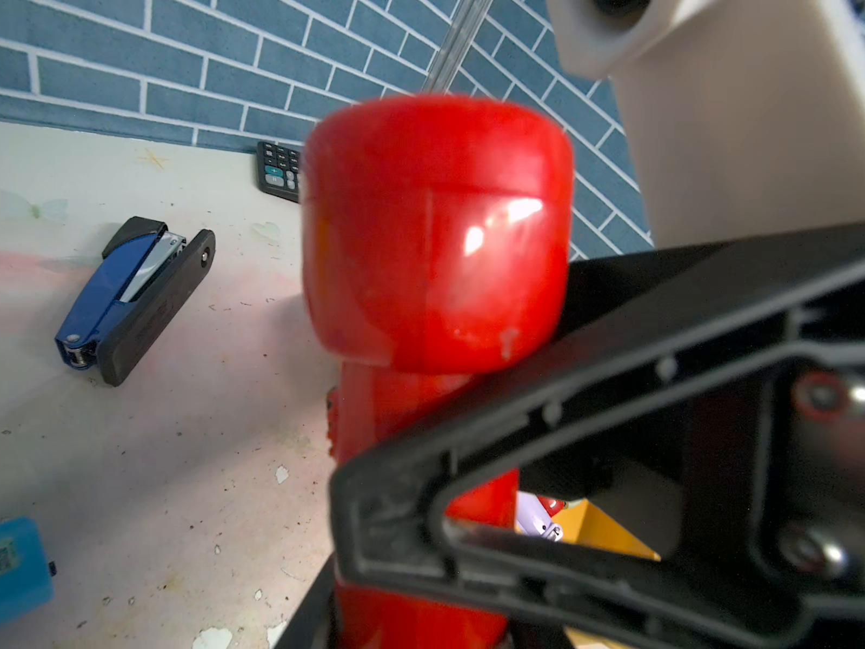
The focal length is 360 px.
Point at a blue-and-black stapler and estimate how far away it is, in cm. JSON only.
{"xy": [146, 278], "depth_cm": 27.0}
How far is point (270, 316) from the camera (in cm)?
35.0
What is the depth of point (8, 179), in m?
0.293
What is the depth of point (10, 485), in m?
0.191
